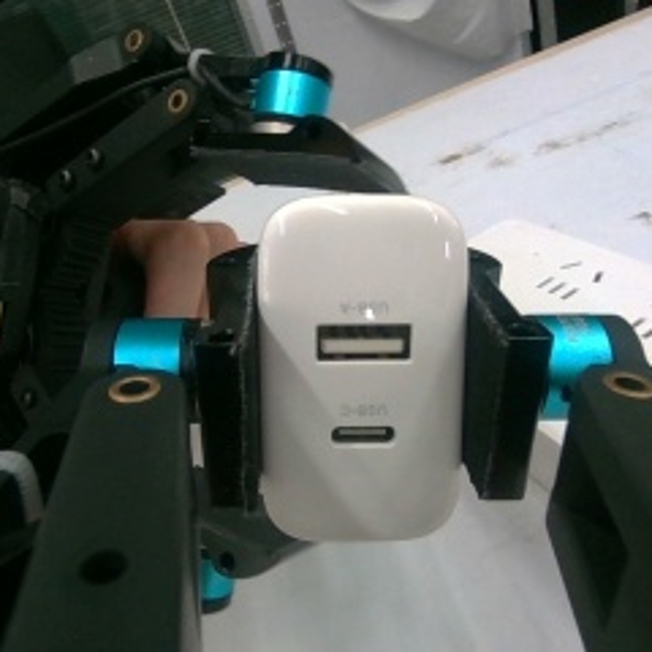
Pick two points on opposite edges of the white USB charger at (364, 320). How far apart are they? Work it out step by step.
Actual span ≈ 5.7 cm
Edge pixels: (364, 196), (364, 539)
Span in pixels = 539 − 196 = 343 px
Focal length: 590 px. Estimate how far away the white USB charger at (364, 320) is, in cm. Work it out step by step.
Depth = focal length × actual span / span in pixels = 590 × 5.7 / 343 = 9.8 cm
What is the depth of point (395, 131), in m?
0.526
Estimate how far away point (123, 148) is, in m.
0.130
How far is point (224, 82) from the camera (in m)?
0.125
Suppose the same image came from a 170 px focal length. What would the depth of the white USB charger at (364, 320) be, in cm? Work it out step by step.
Depth = focal length × actual span / span in pixels = 170 × 5.7 / 343 = 2.8 cm
